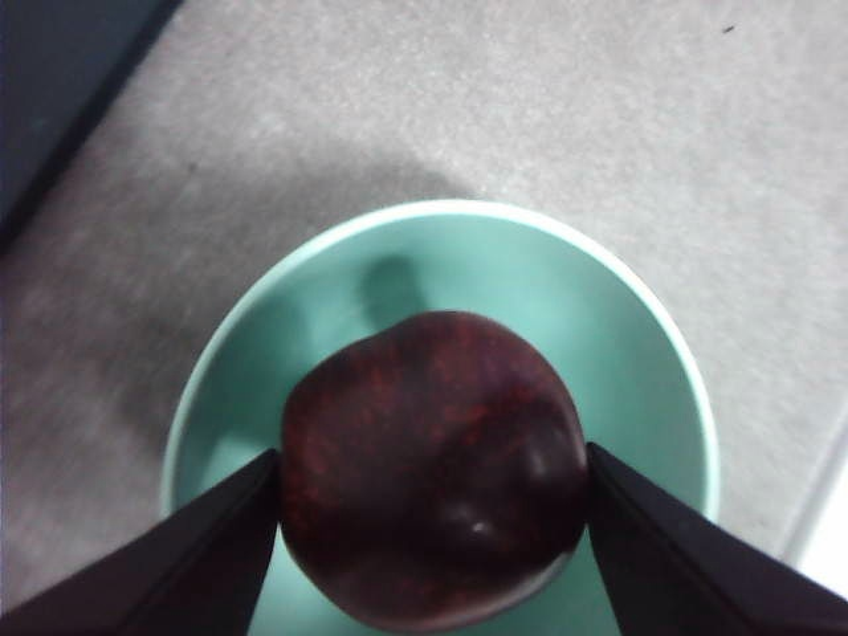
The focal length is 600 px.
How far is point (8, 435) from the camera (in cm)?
16.6
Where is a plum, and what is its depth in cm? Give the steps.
Position in the image: (433, 473)
Edge pixels: (286, 542), (574, 409)
Span in pixels = sqrt((574 - 286)**2 + (542 - 409)**2) = 317 px
Actual span ~ 5.6 cm
Distance = focal length * actual span / span in pixels = 600 * 5.6 / 317 = 10.6 cm
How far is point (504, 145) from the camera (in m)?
0.191
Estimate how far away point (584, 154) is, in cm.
19.5
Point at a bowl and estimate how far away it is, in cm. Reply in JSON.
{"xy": [498, 261], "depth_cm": 14.9}
